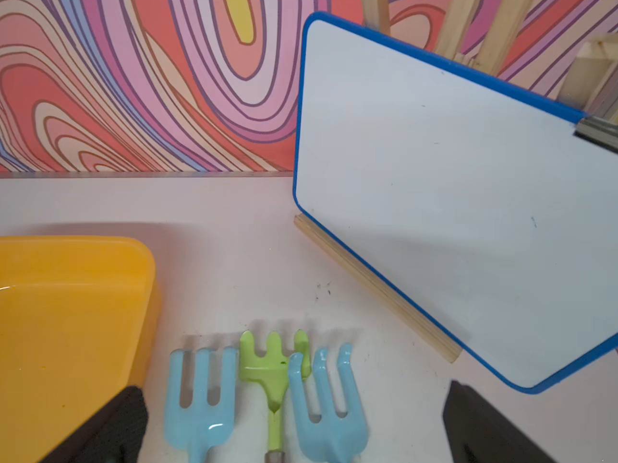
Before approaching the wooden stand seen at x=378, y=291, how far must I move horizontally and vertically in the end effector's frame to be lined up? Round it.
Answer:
0.08 m to the right, 0.13 m down
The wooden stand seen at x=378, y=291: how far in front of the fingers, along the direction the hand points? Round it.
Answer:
about 0.21 m
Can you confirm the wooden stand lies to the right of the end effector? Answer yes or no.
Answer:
yes
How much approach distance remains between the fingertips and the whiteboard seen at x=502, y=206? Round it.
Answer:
about 0.14 m
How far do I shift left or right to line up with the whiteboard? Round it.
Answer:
0.14 m to the right
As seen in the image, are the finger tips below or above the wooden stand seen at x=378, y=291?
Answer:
below
